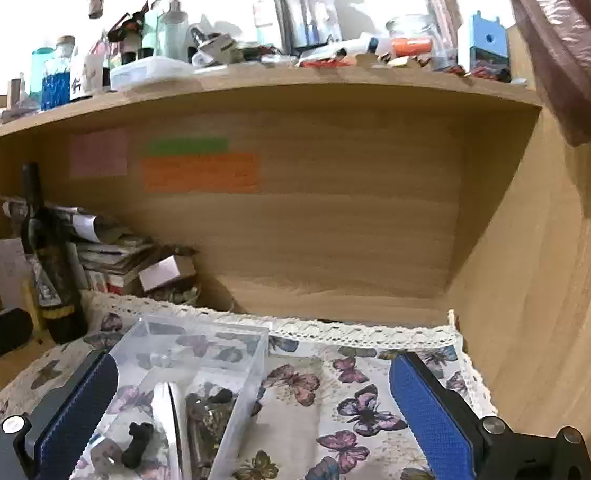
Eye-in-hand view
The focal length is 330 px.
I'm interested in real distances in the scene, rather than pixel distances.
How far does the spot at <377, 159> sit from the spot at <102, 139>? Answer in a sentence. The segment joining the spot at <102, 139> and the spot at <377, 159> has a length of 18.6 inches.
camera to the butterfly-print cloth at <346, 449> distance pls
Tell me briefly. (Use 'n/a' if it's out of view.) The butterfly-print cloth at <346, 449> sits 11.0 inches from the camera.
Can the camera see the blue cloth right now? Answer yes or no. no
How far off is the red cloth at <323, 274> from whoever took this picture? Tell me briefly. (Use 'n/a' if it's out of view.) n/a
